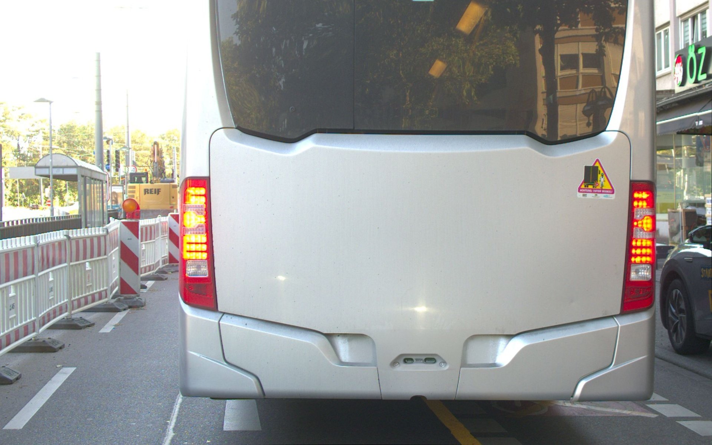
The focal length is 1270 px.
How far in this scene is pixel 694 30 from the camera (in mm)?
33982

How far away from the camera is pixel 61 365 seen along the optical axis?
1141 centimetres

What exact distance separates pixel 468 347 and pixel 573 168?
3.46 ft

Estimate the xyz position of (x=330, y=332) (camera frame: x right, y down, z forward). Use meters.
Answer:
(-0.12, 0.58, 6.49)

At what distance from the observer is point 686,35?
34077mm

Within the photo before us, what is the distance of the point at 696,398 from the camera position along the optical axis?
9843 millimetres

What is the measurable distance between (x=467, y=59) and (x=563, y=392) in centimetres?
175

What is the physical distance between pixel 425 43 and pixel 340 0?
19.1 inches

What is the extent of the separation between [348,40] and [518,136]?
100cm

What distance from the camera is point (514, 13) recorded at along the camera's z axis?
21.1 ft

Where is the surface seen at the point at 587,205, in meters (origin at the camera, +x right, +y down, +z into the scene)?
(1.19, -0.06, 6.48)

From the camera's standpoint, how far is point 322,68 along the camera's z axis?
21.2 feet

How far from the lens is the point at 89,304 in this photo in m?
15.1

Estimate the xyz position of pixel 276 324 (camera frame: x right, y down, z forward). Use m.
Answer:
(-0.39, 0.54, 6.49)

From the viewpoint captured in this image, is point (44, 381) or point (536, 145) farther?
point (44, 381)

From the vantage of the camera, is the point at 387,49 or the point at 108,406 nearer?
the point at 387,49

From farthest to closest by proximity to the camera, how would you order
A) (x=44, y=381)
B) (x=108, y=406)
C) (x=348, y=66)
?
(x=44, y=381), (x=108, y=406), (x=348, y=66)

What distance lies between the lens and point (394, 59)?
6480mm

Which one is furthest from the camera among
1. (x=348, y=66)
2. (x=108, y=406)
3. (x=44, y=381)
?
(x=44, y=381)

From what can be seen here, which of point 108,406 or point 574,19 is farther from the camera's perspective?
point 108,406

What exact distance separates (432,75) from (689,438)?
3.33m

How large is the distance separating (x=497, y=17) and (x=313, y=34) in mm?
935

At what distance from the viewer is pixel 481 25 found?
21.2 feet
